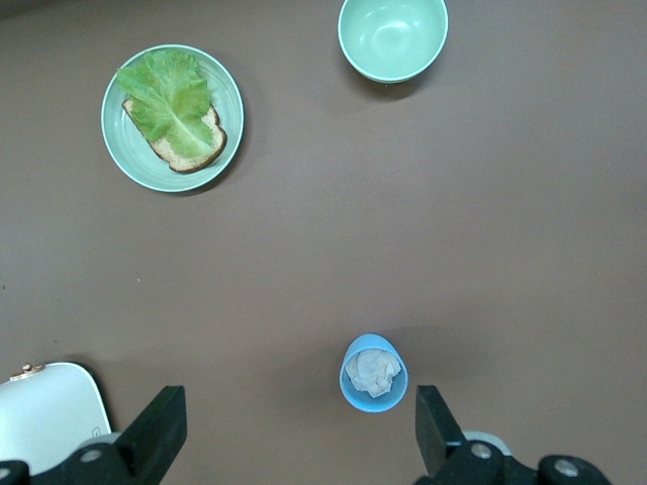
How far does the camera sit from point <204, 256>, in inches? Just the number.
22.2

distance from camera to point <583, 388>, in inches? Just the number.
21.2

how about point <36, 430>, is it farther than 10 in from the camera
Yes

